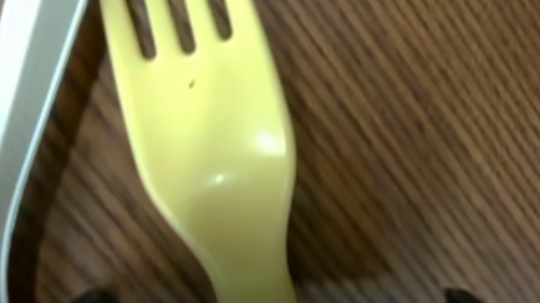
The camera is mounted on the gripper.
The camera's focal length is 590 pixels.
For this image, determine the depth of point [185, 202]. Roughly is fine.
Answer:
~9cm
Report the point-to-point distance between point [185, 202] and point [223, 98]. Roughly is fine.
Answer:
~2cm
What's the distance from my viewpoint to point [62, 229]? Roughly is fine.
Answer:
~10cm
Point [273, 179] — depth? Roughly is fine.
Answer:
~10cm
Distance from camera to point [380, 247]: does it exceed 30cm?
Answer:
nope
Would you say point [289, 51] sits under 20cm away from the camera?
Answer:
yep
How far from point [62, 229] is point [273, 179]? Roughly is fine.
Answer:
~4cm
